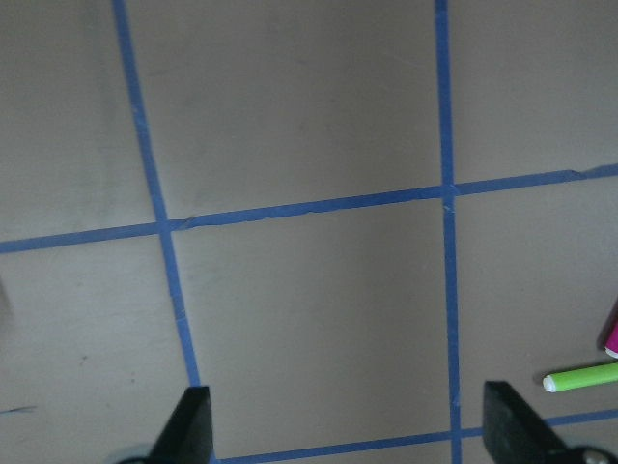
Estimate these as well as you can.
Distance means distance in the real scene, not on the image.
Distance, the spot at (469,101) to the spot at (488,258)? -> 133 mm.
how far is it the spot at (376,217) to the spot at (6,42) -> 314 mm.
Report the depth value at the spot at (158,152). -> 357 mm.
